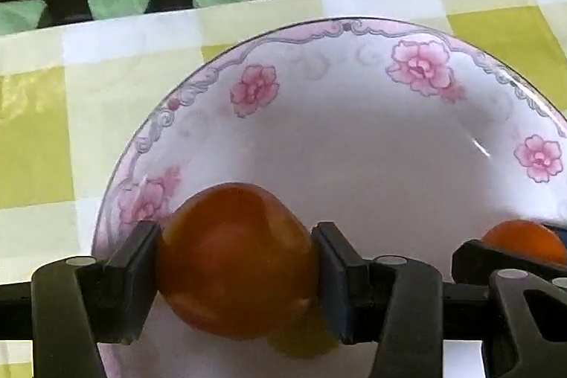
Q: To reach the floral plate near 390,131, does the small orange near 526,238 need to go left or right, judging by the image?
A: left
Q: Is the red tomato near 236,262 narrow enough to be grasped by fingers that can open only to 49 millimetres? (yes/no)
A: yes
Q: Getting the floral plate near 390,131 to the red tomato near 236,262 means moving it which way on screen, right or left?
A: left
